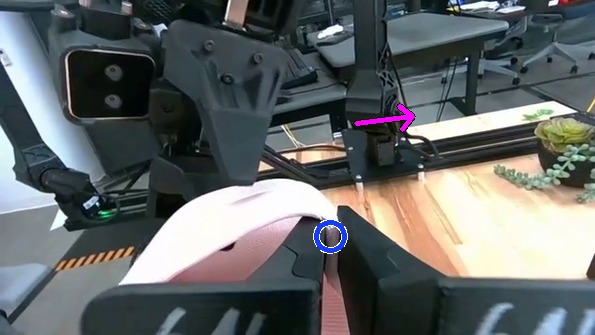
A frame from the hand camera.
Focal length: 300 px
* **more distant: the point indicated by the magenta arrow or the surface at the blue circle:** The point indicated by the magenta arrow.
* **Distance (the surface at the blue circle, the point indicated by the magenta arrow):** 107 in.
